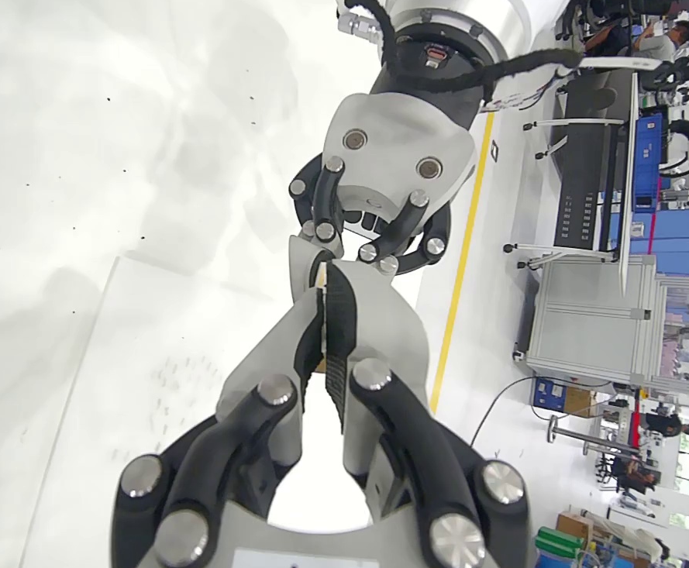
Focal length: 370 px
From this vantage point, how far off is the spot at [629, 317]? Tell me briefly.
I'd estimate 2.65m.
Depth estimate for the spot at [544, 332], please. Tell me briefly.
Its depth is about 2.97m.
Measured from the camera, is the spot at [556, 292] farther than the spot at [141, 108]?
Yes
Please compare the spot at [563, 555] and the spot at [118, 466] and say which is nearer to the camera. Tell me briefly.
The spot at [118, 466] is in front.
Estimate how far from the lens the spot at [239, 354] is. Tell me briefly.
Roughly 0.35m.
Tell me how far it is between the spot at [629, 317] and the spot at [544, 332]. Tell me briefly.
Roughly 0.55m in a straight line.
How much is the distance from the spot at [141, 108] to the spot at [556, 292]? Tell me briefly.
Estimated: 3.29m.
